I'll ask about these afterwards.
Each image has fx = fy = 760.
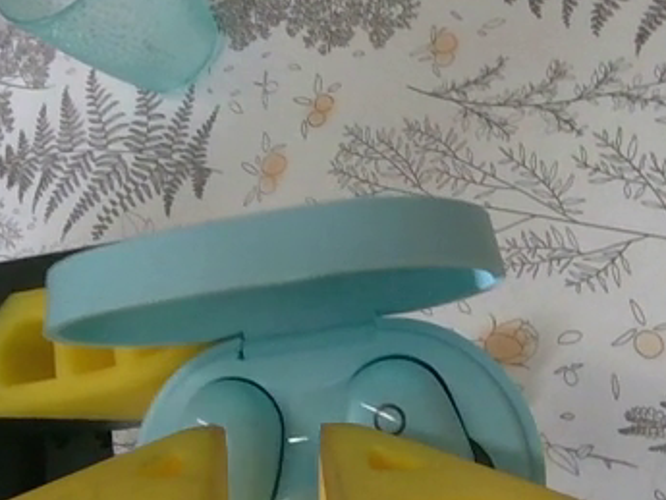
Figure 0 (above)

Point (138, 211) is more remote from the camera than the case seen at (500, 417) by 27.3cm.
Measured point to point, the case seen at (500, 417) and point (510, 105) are 23.3cm apart.
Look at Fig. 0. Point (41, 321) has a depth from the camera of 12.5cm.
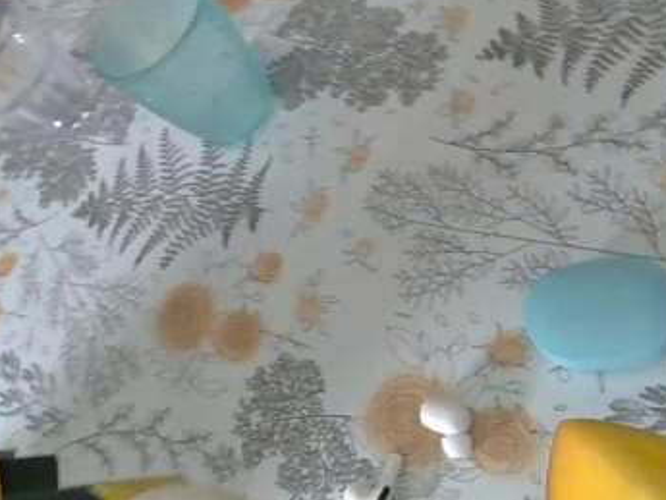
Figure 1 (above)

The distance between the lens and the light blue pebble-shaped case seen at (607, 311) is 30.3cm.
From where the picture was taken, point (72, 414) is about 44.0cm away.
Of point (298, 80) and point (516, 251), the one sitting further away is point (298, 80).
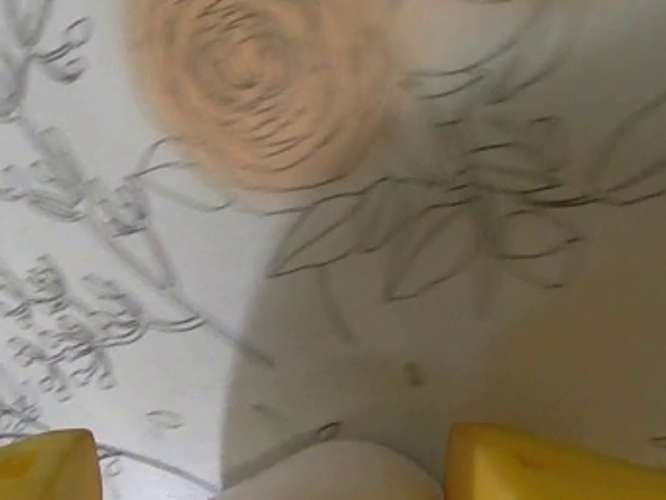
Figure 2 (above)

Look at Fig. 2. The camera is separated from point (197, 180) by 10.6cm.
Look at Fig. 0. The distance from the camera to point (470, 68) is 32.8cm.
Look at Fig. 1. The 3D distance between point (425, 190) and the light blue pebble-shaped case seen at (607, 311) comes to 11.9cm.
